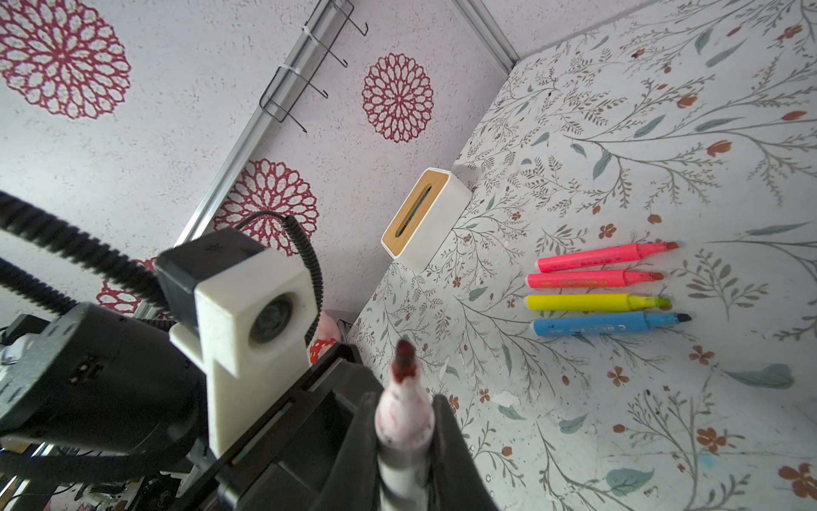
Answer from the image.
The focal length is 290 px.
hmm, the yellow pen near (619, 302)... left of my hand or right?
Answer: Right.
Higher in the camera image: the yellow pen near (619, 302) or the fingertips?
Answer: The yellow pen near (619, 302).
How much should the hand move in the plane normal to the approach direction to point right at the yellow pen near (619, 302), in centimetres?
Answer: Right 18.7 centimetres / down 6.2 centimetres.
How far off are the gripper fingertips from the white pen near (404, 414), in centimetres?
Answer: 3.4 centimetres.
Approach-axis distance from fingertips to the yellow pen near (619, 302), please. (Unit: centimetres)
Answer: 13.6 centimetres.
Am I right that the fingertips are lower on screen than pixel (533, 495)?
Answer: No.
